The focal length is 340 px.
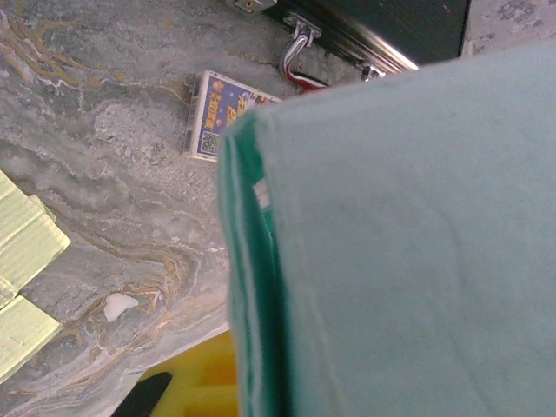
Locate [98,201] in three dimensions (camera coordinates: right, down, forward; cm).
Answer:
(-11.5, -0.5, 21.1)

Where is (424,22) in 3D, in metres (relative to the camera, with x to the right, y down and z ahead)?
(0.128, -0.169, 0.305)

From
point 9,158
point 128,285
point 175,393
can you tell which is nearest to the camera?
point 175,393

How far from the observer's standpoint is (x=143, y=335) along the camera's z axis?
0.799 feet

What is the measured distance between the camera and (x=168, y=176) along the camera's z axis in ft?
0.781

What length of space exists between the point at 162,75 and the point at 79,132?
6.5cm

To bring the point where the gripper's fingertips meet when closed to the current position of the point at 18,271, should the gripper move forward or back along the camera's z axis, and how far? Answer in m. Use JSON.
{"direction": "forward", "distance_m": 0.090}

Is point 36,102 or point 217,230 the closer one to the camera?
point 36,102

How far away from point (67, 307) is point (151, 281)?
53 mm

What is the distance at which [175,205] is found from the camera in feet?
0.802

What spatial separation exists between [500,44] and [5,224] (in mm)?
690

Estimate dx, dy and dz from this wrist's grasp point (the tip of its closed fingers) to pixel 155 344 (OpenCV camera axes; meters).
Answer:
(-0.095, 0.065, 0.158)

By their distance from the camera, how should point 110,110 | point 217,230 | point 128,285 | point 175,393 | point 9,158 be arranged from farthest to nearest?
point 217,230
point 128,285
point 110,110
point 9,158
point 175,393

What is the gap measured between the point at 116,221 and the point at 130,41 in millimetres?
114

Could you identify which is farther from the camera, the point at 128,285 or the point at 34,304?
the point at 128,285

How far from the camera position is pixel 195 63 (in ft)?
0.783

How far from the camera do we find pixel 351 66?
343 millimetres

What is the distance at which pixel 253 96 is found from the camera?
0.252 metres

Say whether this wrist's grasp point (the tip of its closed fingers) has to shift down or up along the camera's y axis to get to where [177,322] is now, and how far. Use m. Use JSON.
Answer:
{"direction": "down", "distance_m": 0.052}

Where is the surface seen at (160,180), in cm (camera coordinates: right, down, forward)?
(-8.4, -2.0, 23.5)

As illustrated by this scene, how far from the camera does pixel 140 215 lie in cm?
22.9

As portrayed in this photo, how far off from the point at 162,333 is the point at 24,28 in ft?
0.679

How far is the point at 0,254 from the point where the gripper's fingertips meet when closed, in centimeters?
17.1

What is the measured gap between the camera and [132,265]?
231 millimetres

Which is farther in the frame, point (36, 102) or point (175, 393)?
point (36, 102)

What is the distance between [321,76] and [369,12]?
73mm

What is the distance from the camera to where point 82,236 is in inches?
8.19
